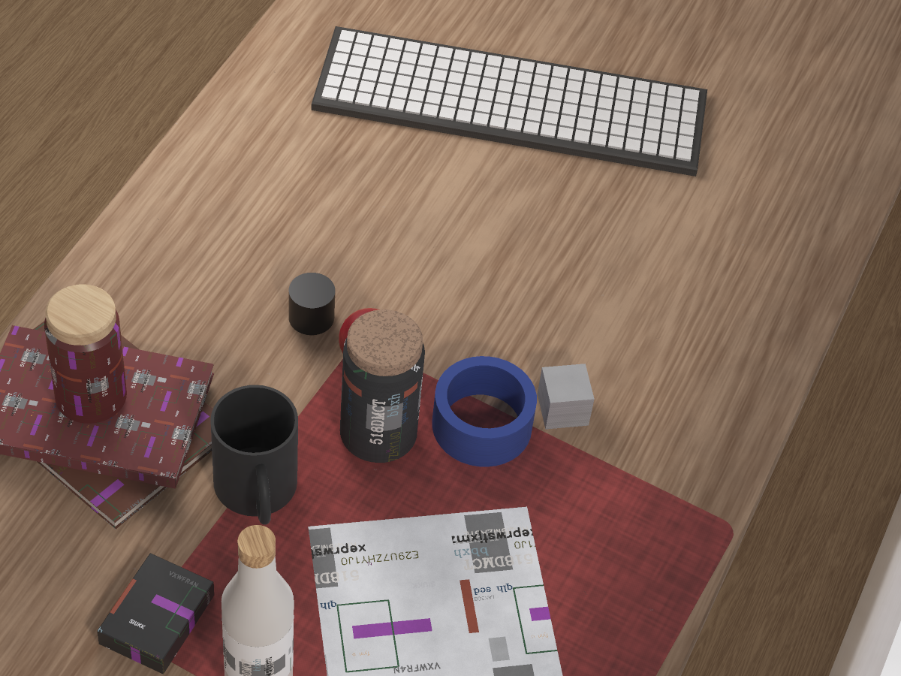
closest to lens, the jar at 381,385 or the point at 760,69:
The jar at 381,385.
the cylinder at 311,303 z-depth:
1.93 metres.
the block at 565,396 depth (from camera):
1.88 metres.
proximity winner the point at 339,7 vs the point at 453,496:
The point at 453,496.
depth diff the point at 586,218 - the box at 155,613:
0.37 metres.
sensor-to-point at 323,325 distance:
1.95 metres.
